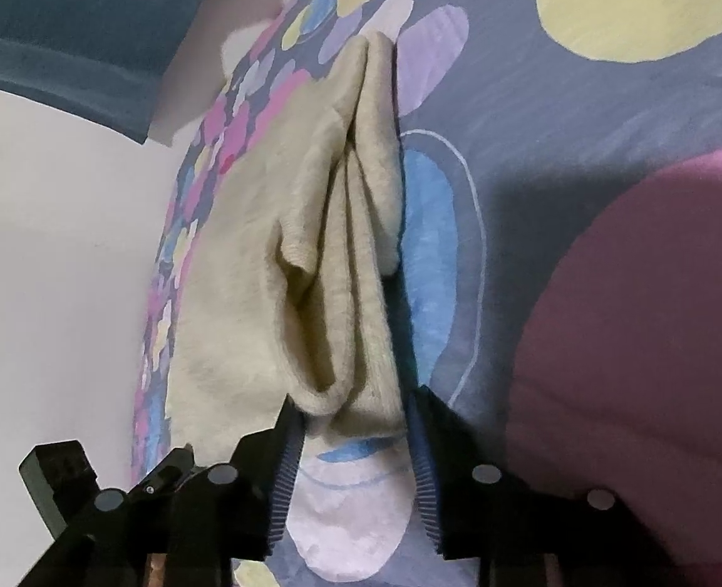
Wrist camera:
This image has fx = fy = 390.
- How far away from the viewer does the point at (247, 65) sit in m?
- 0.61 m
- Which is nearer in depth, the point at (256, 286) or the point at (479, 133)?
- The point at (479, 133)
- What's the z-distance of the point at (44, 309) from the camera in m?
- 0.93 m
- Is the point at (401, 391) more than 0.22 m from where the picture was taken? Yes or no?
- No
- distance camera the point at (185, 67)
Measure in m.
- 0.66 m
- Tell me the distance between the point at (401, 391) and the point at (247, 65). Measure in m.
- 0.71 m
- How far does the camera sit from the point at (580, 465) in m?
- 0.07 m
- Estimate, in the real 3D scene, the distance from the point at (185, 67) to the point at (44, 309). Measure in m.
- 0.88 m
